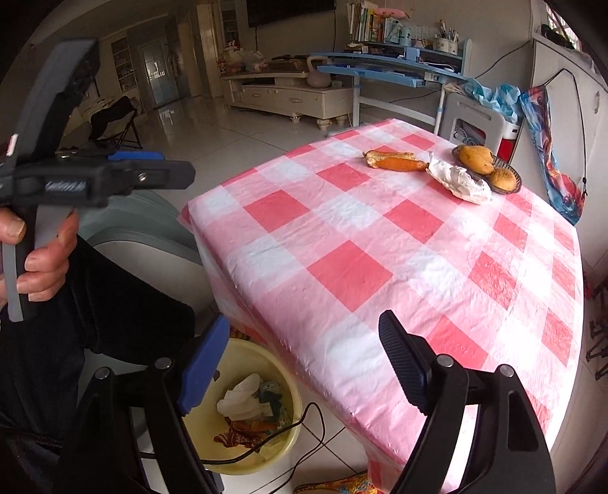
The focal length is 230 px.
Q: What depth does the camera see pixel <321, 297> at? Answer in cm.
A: About 18.3 cm.
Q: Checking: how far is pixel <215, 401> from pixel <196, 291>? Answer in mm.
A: Straight line: 270 mm.
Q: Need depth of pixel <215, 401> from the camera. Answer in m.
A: That's 0.414 m.
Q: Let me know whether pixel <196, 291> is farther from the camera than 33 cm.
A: yes
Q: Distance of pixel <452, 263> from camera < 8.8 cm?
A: no
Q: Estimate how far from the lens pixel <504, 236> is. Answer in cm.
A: Pixel <504, 236> sits about 21.6 cm away.
